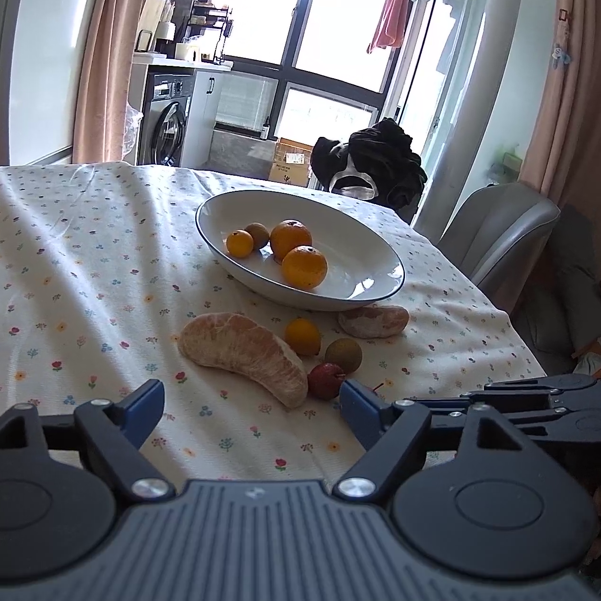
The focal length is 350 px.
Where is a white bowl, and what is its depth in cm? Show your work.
Location: (366, 273)
Endpoints: (197, 210), (395, 292)
Apparent size = √((395 - 197)² + (292 - 210)²) = 214 px
Real size ≈ 19.4 cm
Depth = focal length · real size / apparent size = 350 · 19.4 / 214 = 31.7 cm
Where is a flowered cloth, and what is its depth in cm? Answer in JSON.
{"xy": [50, 287], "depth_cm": 23.5}
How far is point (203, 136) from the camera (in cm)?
244.9
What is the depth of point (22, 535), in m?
0.04
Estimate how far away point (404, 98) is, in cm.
184.5
